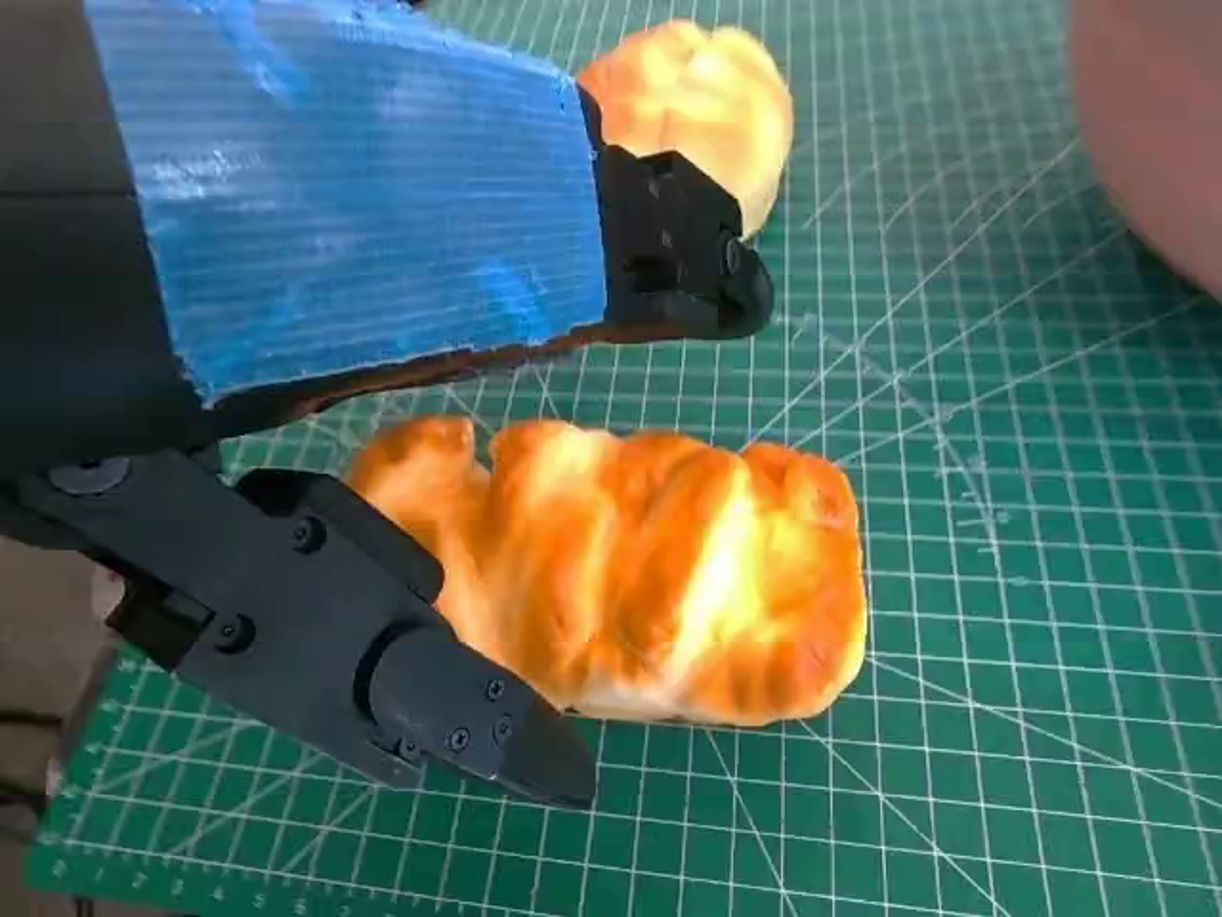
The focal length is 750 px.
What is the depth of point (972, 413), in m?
0.194
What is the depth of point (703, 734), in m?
0.160
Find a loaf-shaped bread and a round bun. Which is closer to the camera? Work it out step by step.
Loaf-shaped bread: pixel (650, 575), depth ≈ 13.8 cm
Round bun: pixel (695, 96), depth ≈ 20.6 cm
Comparison: 13.8 < 20.6
Closer to the camera: loaf-shaped bread
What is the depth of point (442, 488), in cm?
15.3
